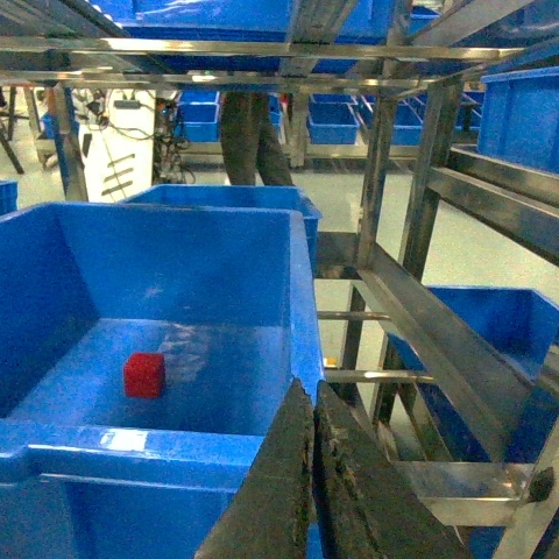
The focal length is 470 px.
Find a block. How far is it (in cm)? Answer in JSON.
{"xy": [143, 374], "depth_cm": 48.9}
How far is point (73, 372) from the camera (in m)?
0.548
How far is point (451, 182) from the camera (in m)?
0.844
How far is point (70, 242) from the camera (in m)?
0.648
